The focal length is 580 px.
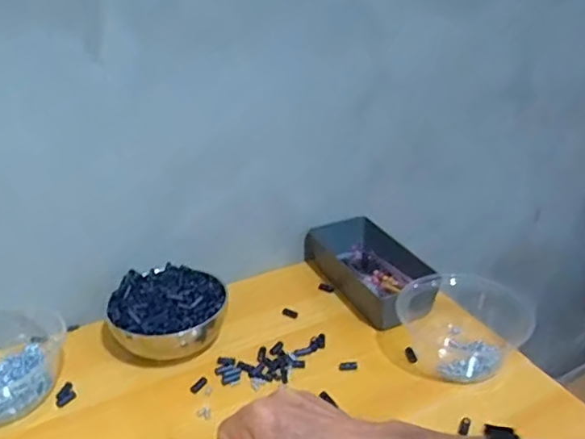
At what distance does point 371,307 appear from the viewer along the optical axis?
663 millimetres

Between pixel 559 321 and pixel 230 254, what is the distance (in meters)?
0.787

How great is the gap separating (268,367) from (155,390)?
0.114m

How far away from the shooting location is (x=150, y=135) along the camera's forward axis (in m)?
0.633

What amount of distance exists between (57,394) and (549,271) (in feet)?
2.927

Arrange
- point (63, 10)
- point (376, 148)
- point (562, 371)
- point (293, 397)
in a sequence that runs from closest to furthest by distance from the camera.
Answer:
point (293, 397), point (63, 10), point (376, 148), point (562, 371)

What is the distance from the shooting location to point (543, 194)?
1.018 m

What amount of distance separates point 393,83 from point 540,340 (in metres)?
0.730

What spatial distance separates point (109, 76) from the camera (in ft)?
1.925

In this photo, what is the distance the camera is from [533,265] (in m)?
1.078

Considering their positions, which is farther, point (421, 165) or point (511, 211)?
point (511, 211)

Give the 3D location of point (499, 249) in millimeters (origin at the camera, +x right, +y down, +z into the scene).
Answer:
(381, 56, 1047)

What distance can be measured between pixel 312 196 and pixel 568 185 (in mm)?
544

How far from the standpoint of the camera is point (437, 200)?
94.6 cm

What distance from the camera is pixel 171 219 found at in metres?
0.672

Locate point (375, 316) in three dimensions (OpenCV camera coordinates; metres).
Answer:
(0.095, 0.111, 0.657)

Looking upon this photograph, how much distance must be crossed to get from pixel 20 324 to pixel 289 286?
30.4 cm

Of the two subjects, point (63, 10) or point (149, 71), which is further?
point (149, 71)

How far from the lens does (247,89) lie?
0.690 meters

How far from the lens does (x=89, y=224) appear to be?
633 millimetres

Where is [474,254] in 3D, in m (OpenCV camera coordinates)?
(0.332, 0.064, 1.040)

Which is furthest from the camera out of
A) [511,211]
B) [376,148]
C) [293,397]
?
[511,211]

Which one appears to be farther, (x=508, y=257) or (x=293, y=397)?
(x=508, y=257)
